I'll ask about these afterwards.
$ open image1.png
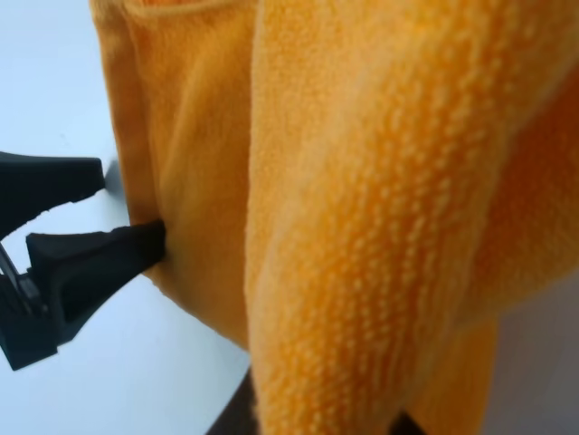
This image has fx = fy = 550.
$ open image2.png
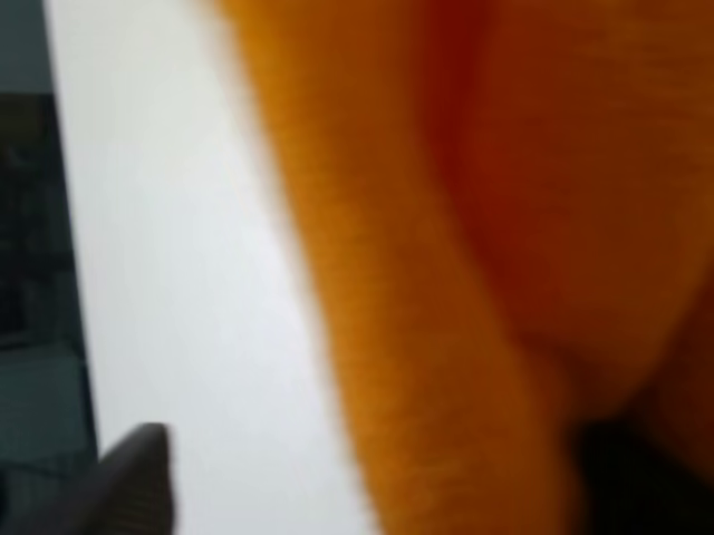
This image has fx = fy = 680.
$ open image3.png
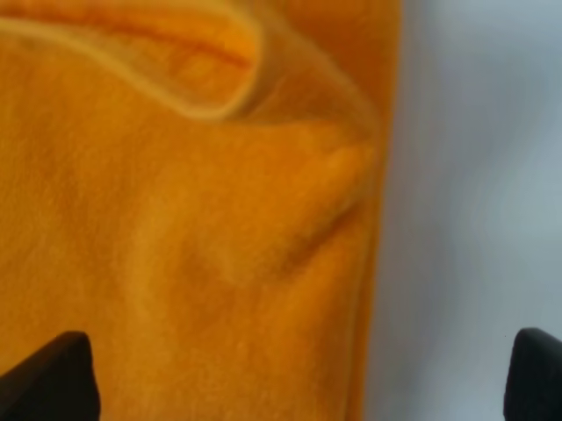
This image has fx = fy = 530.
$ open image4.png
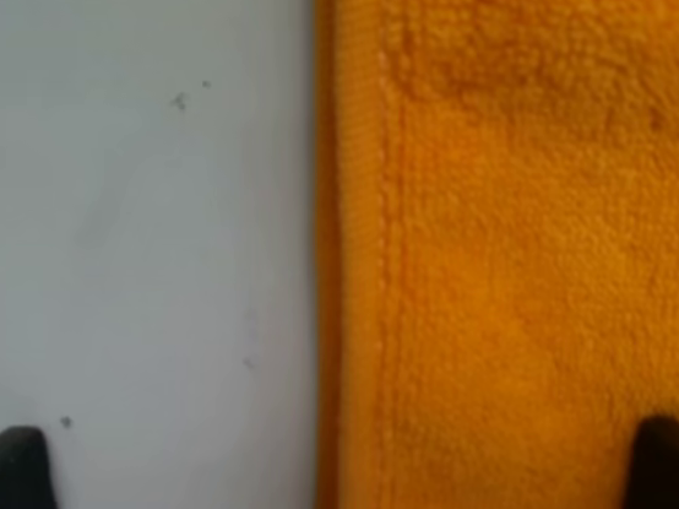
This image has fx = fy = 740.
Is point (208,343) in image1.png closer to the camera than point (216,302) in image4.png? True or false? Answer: false
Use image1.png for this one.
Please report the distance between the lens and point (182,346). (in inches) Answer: 12.1
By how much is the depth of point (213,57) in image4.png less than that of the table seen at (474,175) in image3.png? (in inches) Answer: 3.2
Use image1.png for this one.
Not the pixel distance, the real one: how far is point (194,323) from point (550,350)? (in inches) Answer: 7.1
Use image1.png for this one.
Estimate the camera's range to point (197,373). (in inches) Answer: 11.8
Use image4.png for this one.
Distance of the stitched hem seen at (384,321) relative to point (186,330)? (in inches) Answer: 1.2
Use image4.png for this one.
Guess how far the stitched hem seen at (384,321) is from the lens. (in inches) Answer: 4.1
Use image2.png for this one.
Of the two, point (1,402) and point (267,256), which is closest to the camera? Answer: point (267,256)
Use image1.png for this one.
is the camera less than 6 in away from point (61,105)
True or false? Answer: false
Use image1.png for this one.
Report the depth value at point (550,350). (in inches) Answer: 7.3
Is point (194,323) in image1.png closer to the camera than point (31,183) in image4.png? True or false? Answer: false
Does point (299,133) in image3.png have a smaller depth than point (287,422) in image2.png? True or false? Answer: true
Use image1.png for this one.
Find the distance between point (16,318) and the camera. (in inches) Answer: 9.5
